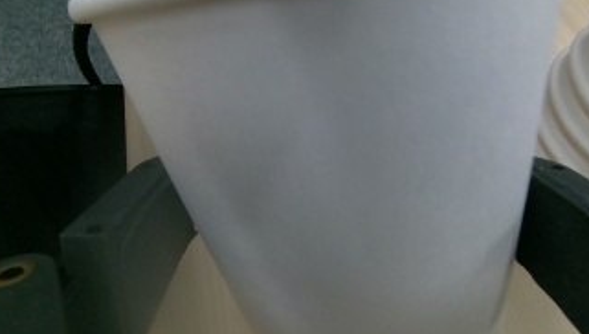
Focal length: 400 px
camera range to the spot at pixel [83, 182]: 327 mm
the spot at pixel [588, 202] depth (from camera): 72 mm
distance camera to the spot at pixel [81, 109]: 359 mm
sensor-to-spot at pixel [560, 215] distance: 75 mm
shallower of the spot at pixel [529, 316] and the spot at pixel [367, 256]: the spot at pixel [367, 256]
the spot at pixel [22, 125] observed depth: 343 mm
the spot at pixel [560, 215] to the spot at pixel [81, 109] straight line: 377 mm
